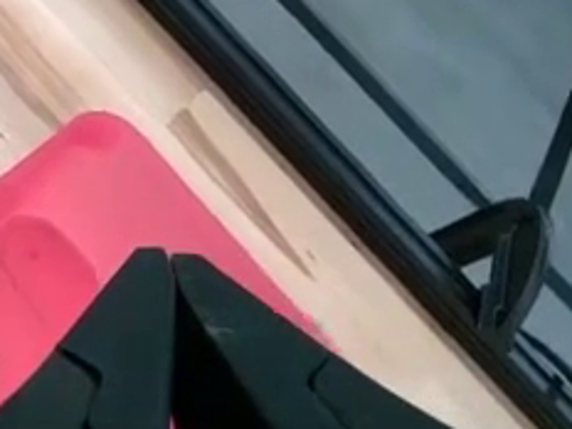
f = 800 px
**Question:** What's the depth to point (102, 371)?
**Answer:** 7.0 centimeters

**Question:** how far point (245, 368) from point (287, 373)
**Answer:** 0.4 centimeters

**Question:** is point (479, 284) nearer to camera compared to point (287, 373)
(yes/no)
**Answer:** no

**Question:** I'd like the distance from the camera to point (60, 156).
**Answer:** 29.1 centimeters

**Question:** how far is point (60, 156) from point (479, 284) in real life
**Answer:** 27.8 centimeters

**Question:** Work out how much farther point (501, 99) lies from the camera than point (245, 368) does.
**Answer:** 235.4 centimeters

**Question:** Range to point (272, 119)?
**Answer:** 43.1 centimeters

